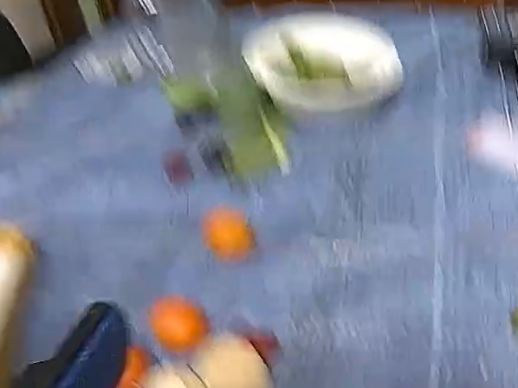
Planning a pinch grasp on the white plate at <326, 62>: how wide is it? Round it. Maybe 15 cm.
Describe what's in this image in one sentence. A motion-blurred view of a table with a blue covering, holding a few round orange items, a white dish with something green in it, and other scattered objects.
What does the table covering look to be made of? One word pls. Fabric
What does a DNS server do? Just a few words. Translates domain names to IP addresses
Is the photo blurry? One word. Yes
